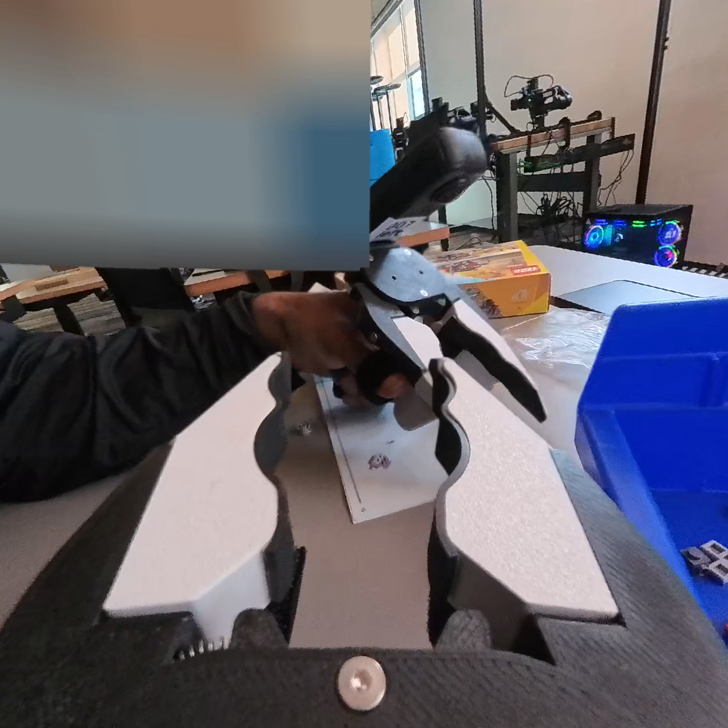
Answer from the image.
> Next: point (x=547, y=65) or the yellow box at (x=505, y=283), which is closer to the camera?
the yellow box at (x=505, y=283)
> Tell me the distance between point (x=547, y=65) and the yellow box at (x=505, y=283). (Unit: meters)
3.838 m
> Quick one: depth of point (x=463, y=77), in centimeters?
403.5 cm
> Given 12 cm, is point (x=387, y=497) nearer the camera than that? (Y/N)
N
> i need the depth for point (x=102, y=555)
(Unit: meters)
0.066 m
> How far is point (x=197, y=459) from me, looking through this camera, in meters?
0.087 m
